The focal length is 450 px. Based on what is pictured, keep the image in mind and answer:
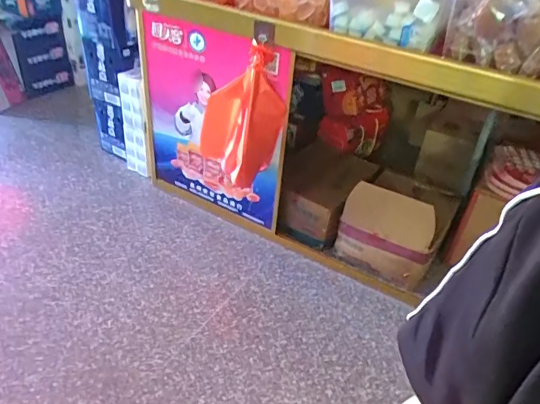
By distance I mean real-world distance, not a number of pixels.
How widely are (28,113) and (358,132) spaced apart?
5.808 ft

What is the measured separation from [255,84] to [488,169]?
2.814 feet

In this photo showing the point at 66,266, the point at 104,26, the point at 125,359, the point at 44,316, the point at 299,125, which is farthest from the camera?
the point at 299,125

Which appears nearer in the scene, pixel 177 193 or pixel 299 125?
pixel 177 193

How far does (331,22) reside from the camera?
1223mm

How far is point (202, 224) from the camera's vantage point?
1658mm

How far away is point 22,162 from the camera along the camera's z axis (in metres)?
2.084

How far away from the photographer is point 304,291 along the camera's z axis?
4.647 feet

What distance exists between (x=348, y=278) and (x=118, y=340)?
73.3cm

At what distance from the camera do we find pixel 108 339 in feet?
3.934

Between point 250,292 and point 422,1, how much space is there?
92.3 centimetres

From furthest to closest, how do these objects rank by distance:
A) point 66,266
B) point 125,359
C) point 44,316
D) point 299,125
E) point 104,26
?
point 299,125 > point 104,26 > point 66,266 > point 44,316 > point 125,359

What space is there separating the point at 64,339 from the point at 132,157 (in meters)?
0.916

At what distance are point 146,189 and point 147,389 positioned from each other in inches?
37.07

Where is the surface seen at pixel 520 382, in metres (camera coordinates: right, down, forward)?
(0.120, 0.087, 0.214)

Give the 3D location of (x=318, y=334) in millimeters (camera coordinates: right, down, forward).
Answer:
(138, 376, 1273)

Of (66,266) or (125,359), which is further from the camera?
(66,266)

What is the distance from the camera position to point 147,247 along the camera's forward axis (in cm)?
153.1

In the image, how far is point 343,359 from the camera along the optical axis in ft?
3.986

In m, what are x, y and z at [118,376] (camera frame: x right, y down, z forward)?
(-0.374, 0.432, 1.110)

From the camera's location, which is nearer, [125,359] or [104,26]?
[125,359]

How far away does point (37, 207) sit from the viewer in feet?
5.566

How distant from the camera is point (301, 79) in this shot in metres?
2.135
